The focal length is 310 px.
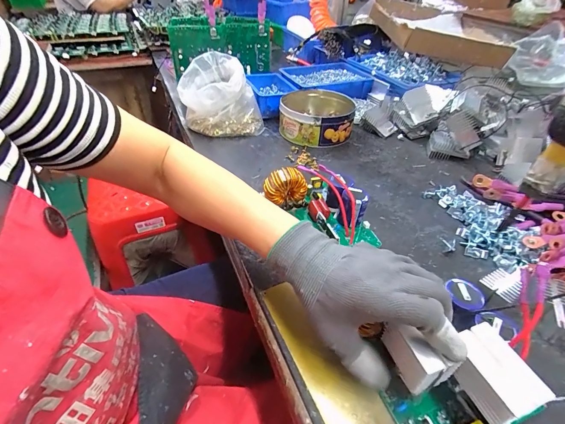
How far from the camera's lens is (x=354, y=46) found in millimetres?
829

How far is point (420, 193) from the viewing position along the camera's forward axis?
1.619ft

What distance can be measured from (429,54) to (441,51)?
0.02 metres

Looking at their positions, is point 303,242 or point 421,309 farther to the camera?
point 303,242

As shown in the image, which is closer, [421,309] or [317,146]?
[421,309]

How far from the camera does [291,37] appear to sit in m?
1.15

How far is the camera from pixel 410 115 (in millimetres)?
627

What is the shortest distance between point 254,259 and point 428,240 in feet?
0.76

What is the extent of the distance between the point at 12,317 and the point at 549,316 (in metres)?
0.45

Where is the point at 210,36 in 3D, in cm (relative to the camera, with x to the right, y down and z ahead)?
(-17.6, -43.2, 76.1)

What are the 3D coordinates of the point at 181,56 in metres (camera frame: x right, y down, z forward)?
(-0.252, -0.389, 0.775)

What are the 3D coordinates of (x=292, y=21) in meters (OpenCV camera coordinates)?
(0.037, -0.736, 1.195)

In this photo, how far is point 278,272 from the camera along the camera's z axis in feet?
1.18

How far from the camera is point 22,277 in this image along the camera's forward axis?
0.651ft

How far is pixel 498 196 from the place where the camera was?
45.5 centimetres

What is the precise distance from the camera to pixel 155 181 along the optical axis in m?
0.36

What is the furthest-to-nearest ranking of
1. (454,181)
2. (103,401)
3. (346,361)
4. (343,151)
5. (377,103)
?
(377,103) > (343,151) > (454,181) > (103,401) > (346,361)

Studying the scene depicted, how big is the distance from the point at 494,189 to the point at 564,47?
28.94 inches

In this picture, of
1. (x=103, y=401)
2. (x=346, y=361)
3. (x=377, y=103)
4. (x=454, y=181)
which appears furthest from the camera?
(x=377, y=103)

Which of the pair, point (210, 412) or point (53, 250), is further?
point (210, 412)

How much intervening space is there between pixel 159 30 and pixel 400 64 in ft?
3.02

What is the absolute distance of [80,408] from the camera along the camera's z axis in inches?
10.17

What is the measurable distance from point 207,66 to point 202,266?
42.8cm
